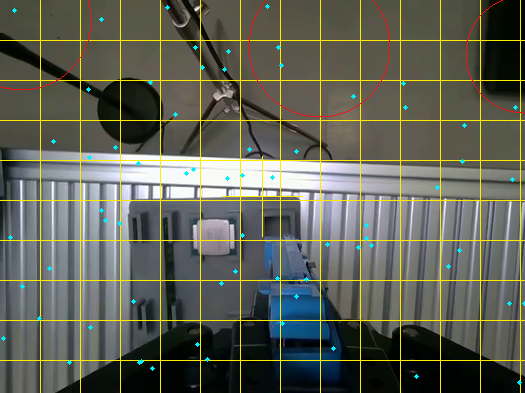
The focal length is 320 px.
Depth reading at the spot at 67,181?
Roughly 15.6 inches.

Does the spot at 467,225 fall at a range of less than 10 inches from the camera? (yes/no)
no

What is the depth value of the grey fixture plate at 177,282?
Approximately 15.4 inches.

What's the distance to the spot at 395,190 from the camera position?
The spot at 395,190 sits about 15.4 inches away.

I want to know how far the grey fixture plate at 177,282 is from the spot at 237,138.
Somewhere around 33.6 inches.

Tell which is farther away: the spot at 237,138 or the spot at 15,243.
Farther: the spot at 237,138

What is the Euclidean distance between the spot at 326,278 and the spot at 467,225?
My estimate is 7.3 inches.

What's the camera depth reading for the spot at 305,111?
Somewhere near 46.6 inches.

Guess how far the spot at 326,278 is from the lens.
15.7 inches from the camera.

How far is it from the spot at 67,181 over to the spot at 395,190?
I get 15.9 inches.

